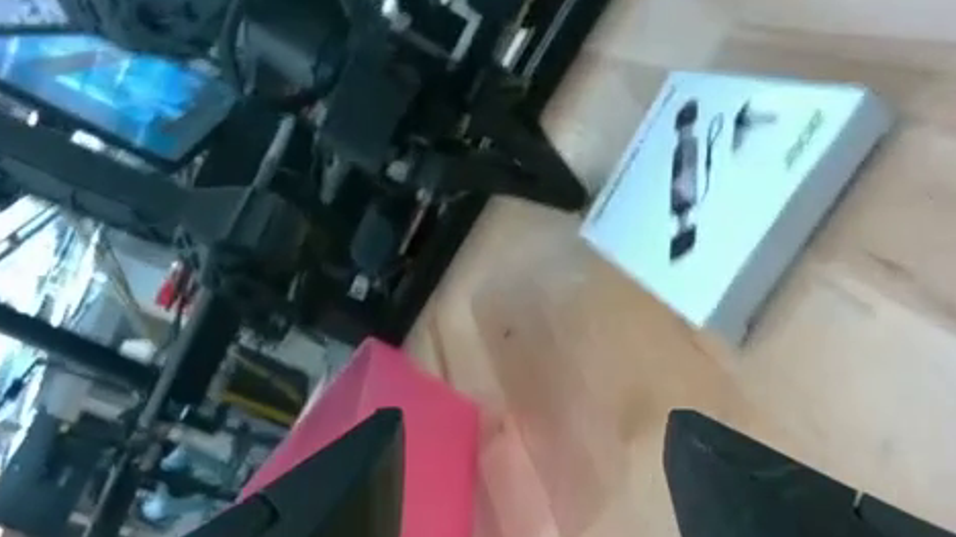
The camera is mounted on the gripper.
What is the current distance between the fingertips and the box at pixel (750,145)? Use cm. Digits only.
16.2
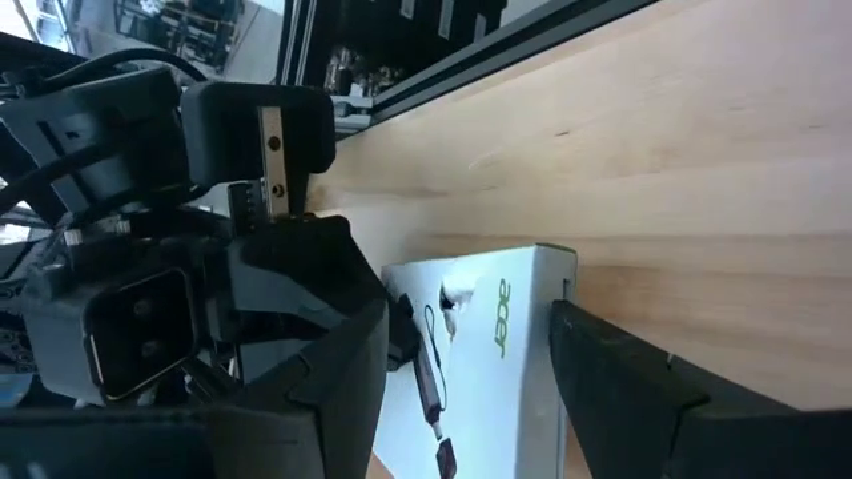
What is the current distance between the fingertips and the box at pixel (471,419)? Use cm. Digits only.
2.8
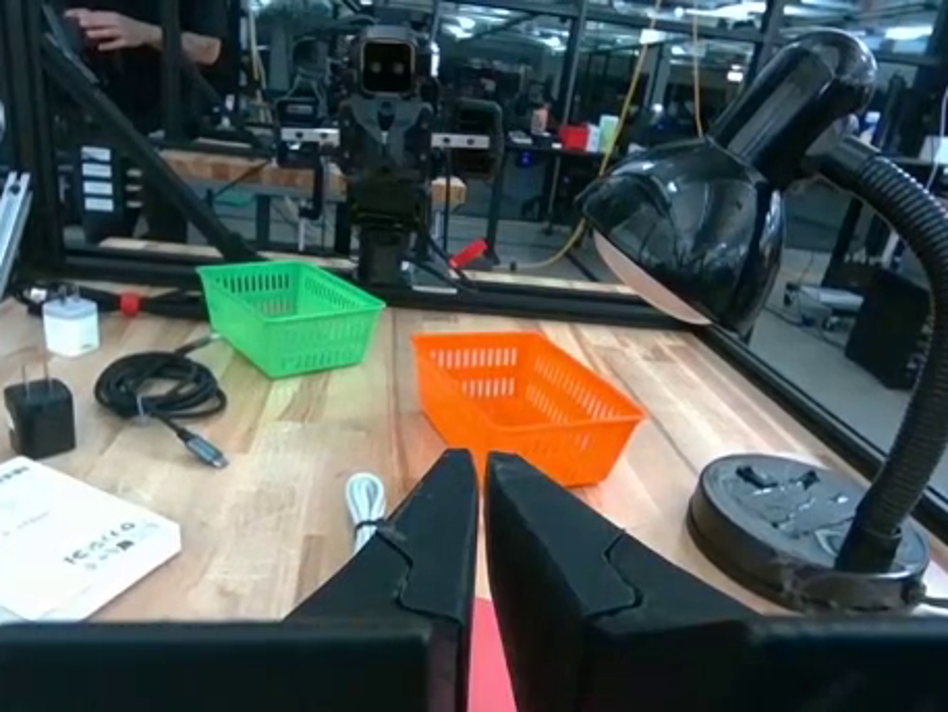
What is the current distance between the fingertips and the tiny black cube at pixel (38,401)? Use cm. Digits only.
37.5
